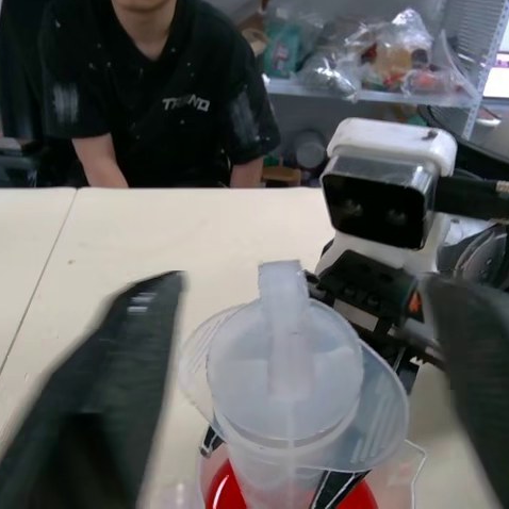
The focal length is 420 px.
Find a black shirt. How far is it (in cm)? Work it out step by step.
Position in the image: (189, 107)
Edges: (44, 92), (265, 92)
Size in the image = 265 − 44 = 221 px
True size ≈ 46.1 cm
Depth = focal length × true size / size in the image = 420 × 46.1 / 221 = 87.6 cm
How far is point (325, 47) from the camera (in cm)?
138.5
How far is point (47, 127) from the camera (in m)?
0.870
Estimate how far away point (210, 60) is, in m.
0.870
